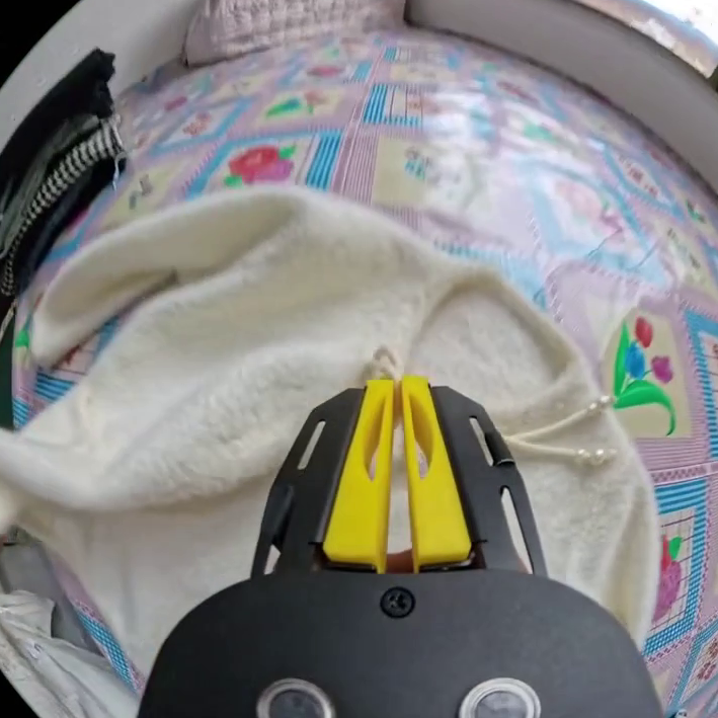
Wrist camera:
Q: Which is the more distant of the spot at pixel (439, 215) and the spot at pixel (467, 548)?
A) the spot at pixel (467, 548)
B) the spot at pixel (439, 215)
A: B) the spot at pixel (439, 215)
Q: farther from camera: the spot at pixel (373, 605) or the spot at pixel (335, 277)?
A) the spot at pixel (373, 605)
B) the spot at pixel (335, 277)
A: B) the spot at pixel (335, 277)
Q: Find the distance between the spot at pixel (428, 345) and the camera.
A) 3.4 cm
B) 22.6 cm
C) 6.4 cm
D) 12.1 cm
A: B) 22.6 cm
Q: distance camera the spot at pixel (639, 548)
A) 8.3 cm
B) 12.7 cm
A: B) 12.7 cm
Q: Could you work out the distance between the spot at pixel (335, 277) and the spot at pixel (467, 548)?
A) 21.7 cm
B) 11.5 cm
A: A) 21.7 cm
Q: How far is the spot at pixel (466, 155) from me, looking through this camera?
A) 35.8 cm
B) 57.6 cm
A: A) 35.8 cm
